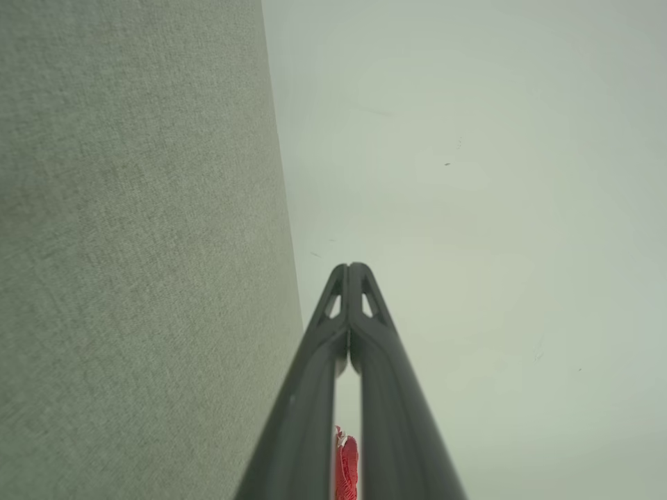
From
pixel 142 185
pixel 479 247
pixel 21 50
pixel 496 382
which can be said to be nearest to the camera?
pixel 21 50

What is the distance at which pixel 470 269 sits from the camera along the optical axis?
1.871ft

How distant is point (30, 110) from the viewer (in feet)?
0.447

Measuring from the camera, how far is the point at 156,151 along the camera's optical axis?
214 millimetres

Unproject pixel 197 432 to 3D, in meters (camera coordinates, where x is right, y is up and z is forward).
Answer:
(-0.102, -0.137, 0.247)

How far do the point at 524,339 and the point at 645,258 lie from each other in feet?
0.777

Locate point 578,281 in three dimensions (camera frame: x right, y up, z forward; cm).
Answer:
(42.1, -5.4, 55.5)

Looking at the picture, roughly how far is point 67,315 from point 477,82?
524 mm

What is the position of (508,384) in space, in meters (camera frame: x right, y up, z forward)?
(0.350, -0.269, 0.645)

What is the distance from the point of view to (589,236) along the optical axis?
0.525 meters

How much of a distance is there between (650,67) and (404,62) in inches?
13.15

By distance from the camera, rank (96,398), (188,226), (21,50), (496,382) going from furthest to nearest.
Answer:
1. (496,382)
2. (188,226)
3. (96,398)
4. (21,50)

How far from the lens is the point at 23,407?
0.427ft

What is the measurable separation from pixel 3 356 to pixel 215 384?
16.8cm

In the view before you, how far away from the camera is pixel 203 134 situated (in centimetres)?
27.1

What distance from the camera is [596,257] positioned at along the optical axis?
0.537 m

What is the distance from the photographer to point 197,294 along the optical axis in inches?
9.93

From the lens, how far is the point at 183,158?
242 mm

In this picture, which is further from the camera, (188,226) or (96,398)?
(188,226)

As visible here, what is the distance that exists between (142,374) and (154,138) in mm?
142

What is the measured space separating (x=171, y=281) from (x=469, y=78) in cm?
46.5

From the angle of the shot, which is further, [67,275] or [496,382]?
[496,382]

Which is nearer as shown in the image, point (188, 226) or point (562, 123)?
point (188, 226)
